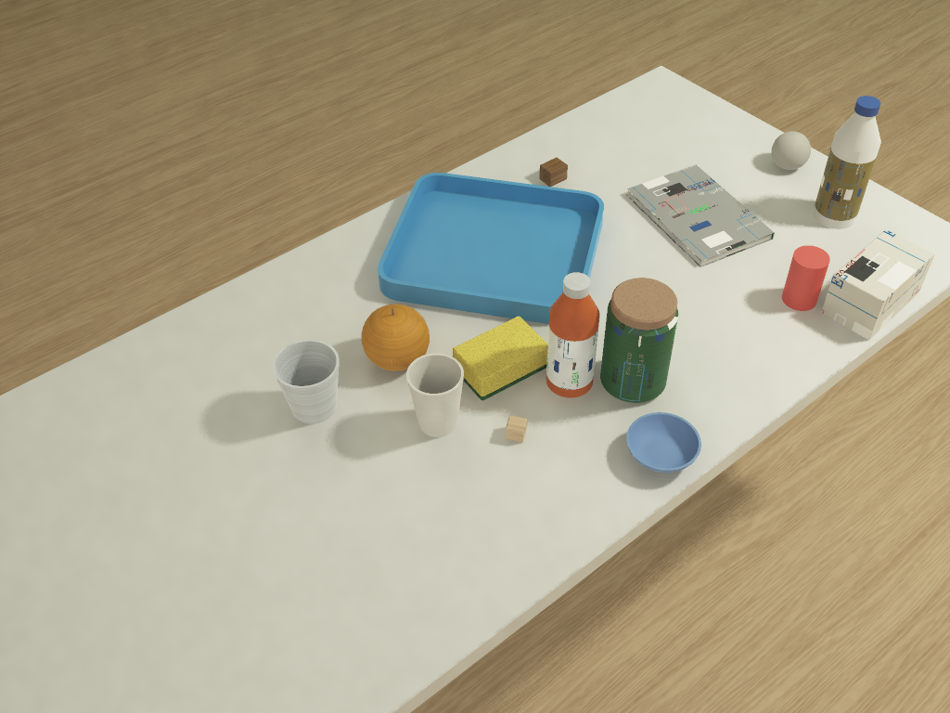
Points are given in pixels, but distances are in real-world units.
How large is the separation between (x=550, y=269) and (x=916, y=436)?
97.0cm

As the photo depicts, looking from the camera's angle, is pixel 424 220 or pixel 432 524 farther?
pixel 424 220

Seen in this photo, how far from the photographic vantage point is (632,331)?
1140 mm

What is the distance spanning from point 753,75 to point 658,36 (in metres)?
0.325

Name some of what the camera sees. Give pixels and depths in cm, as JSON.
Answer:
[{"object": "tray", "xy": [489, 245], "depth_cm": 142.7}, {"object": "book", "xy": [699, 215], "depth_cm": 145.1}]

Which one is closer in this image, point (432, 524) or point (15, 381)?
point (432, 524)

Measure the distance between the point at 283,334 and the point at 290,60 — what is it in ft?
6.034

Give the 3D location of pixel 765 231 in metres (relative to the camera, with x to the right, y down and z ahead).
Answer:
(0.406, -0.174, 1.425)

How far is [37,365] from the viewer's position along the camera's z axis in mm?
2121

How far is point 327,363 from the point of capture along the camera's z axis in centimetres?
121.2

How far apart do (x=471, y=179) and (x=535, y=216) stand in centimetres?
11.0

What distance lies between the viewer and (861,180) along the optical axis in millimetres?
1385

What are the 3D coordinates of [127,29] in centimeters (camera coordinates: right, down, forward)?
(-104.9, -98.7, 307.8)

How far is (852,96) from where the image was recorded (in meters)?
2.764

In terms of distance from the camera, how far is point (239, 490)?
1.148m

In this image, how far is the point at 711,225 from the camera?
4.712 feet

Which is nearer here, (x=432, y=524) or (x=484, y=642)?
(x=484, y=642)

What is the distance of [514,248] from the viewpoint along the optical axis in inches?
56.00
